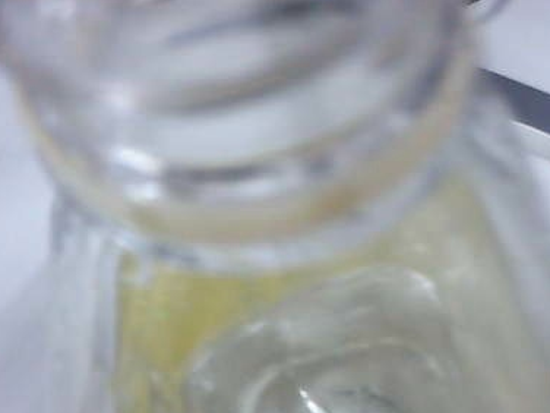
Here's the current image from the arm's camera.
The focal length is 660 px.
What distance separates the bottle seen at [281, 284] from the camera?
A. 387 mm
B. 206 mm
B. 206 mm
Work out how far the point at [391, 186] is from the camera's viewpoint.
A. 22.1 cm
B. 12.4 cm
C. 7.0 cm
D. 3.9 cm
A. 22.1 cm
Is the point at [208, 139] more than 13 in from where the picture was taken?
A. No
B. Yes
A. No
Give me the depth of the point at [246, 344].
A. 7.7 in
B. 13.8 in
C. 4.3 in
A. 7.7 in
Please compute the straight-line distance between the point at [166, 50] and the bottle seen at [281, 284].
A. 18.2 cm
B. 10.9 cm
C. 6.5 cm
B. 10.9 cm
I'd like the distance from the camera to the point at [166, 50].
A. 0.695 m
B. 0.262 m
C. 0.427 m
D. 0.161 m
B. 0.262 m
